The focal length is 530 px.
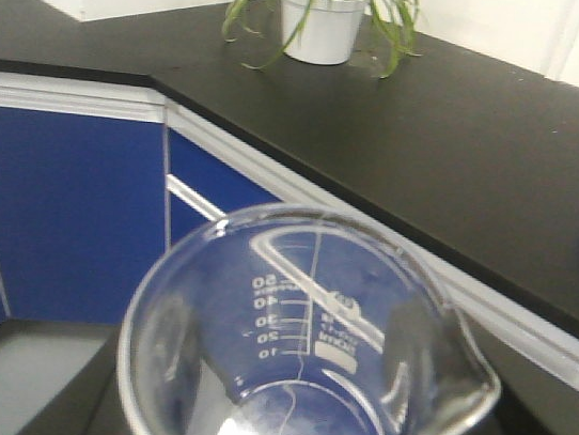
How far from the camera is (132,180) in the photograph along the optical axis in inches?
40.77

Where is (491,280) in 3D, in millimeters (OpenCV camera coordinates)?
(231, 72, 610)

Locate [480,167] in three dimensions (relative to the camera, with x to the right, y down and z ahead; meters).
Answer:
(0.291, -0.077, 0.809)

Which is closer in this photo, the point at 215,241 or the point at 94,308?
the point at 215,241

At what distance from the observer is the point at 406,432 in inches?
4.07

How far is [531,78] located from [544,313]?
75.9 centimetres

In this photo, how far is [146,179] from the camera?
3.409ft

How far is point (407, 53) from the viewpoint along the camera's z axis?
1.204m

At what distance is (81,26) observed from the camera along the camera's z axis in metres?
1.075

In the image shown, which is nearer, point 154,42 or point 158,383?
point 158,383

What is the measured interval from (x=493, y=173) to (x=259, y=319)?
2.459ft

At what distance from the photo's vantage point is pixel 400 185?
0.734 m

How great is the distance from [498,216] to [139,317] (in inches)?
26.39

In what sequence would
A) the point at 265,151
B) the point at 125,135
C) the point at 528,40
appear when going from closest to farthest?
the point at 265,151
the point at 125,135
the point at 528,40

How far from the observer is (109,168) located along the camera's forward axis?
1016 mm

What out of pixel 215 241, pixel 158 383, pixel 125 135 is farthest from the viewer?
pixel 125 135

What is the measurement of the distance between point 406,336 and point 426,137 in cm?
81.4

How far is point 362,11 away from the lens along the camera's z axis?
103.5 cm

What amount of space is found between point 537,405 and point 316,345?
0.053 meters

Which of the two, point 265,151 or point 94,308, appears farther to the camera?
point 94,308

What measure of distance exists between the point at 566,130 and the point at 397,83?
0.319m

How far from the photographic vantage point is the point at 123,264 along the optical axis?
116.5 cm

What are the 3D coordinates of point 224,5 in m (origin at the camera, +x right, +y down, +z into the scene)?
(-0.161, -0.530, 1.318)
